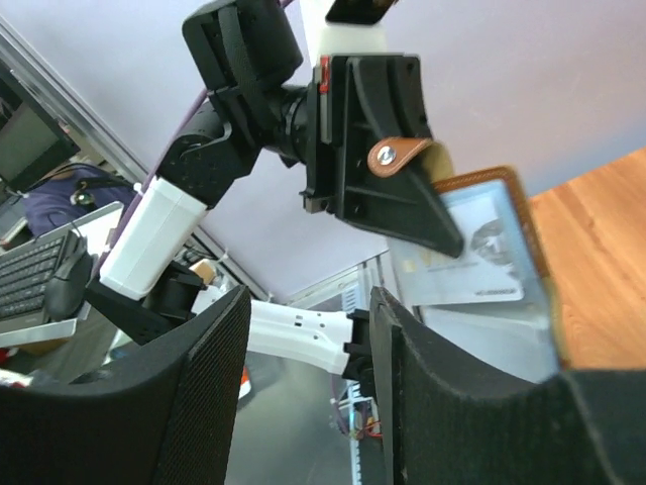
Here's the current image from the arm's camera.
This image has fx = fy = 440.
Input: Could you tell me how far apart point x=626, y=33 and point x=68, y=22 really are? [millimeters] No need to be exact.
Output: Roughly 789 mm.
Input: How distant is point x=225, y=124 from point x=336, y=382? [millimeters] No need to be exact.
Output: Roughly 481 mm.
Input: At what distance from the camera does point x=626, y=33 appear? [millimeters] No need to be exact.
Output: Roughly 607 mm.
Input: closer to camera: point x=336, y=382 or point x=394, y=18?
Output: Point x=394, y=18.
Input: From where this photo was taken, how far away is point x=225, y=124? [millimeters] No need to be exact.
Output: Roughly 339 mm.
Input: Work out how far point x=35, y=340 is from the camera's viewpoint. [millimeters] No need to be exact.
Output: Roughly 593 mm.
